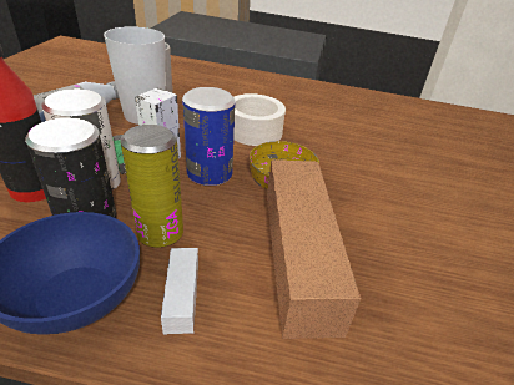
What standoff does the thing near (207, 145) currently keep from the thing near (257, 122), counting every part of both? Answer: Approximately 7.4 cm
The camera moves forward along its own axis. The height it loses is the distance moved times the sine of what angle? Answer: Approximately 37 deg
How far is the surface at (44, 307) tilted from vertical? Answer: Approximately 89 deg
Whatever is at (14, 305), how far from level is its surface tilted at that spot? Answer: Approximately 46 deg
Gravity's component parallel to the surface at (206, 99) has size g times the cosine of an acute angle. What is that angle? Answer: Approximately 90 deg
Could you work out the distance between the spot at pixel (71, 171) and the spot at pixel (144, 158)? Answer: Approximately 8.2 cm
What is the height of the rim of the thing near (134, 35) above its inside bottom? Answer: Approximately 13.4 cm
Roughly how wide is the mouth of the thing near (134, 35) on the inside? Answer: Approximately 8.6 cm
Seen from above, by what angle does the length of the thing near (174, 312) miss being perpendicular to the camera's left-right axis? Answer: Approximately 7 deg
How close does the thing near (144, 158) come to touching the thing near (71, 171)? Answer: Approximately 3.0 cm
